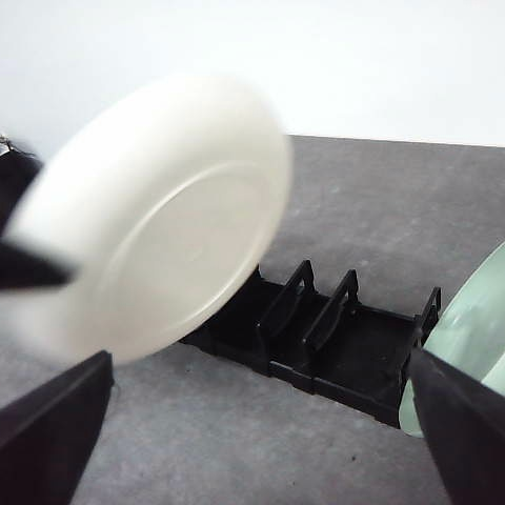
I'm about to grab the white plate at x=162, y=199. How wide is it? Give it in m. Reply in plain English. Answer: To fit around the white plate at x=162, y=199, the fingers should spread 0.199 m.
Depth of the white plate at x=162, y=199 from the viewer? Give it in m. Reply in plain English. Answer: From the viewpoint of this photo, the white plate at x=162, y=199 is 0.267 m away.
